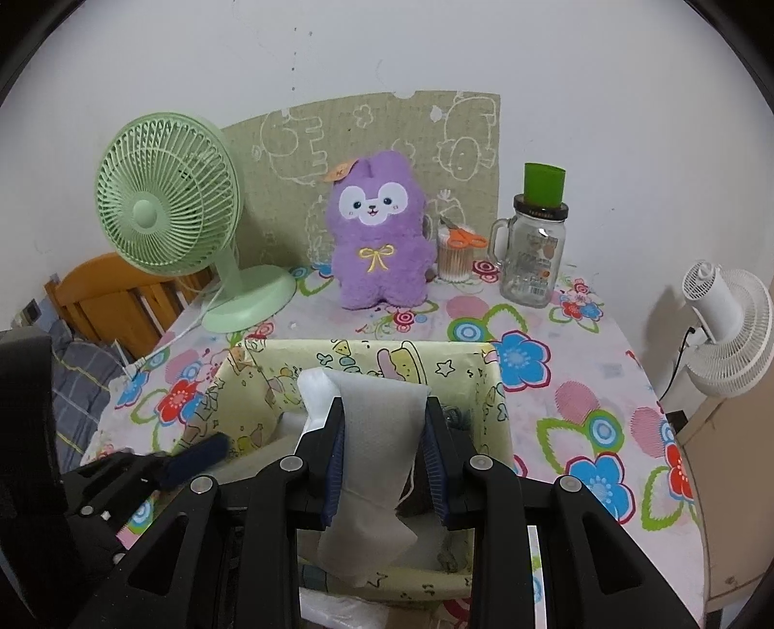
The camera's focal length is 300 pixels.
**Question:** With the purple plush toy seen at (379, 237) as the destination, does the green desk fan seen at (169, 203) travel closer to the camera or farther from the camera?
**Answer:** farther

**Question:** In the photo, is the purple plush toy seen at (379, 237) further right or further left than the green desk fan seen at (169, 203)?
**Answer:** right

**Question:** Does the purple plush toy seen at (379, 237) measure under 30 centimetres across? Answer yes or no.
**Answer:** Yes

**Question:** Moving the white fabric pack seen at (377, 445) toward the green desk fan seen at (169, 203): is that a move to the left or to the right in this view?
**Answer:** left

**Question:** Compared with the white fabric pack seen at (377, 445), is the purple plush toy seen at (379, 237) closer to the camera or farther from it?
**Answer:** farther

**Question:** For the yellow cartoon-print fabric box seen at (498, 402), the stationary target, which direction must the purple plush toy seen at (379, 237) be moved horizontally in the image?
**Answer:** right

